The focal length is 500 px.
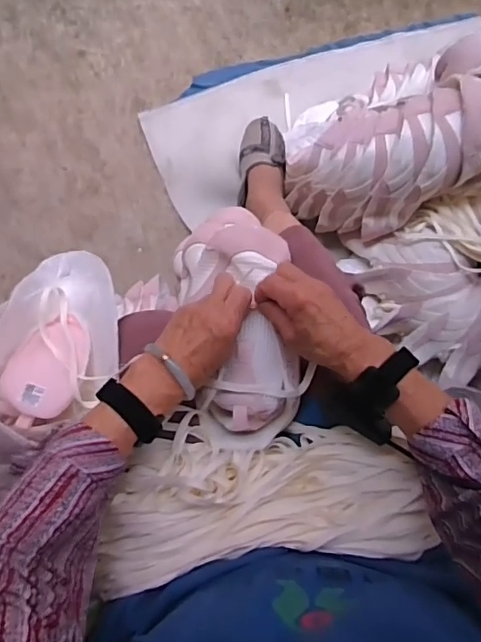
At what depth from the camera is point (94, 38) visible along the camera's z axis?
1092 millimetres

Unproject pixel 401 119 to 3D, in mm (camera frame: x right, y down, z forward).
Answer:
(246, -309, 771)

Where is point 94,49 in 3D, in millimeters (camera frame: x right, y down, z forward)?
(-317, -587, 1087)

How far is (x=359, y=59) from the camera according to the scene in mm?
1065

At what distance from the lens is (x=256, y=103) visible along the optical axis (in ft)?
3.429

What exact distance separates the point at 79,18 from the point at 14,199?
1.438 feet

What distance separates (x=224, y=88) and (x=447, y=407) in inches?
34.37

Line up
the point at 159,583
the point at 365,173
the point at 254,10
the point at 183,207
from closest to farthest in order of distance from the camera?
1. the point at 159,583
2. the point at 365,173
3. the point at 183,207
4. the point at 254,10

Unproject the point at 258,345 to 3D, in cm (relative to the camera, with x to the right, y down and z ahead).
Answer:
(1.9, 2.5, 51.7)

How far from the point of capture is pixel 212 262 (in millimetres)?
556

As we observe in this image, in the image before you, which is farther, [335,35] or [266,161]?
[335,35]

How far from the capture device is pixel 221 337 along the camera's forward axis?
1.548ft

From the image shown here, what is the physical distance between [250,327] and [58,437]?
8.34 inches

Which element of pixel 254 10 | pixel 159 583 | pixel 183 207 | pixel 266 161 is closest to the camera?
pixel 159 583

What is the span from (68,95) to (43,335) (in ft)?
2.255

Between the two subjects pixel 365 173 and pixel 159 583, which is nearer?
pixel 159 583

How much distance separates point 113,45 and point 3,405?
865 millimetres

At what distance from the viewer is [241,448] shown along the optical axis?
1.797ft

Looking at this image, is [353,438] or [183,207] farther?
[183,207]

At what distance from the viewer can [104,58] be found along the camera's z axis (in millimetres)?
1082

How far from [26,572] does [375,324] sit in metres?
0.634

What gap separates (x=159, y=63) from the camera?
1076mm

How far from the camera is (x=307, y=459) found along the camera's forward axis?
516 mm
